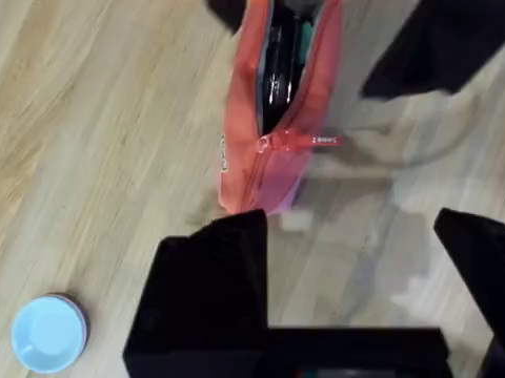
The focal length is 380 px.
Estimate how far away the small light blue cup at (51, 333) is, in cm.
41.9
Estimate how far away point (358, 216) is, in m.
0.399
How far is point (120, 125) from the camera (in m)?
0.428
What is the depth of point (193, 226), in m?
0.414
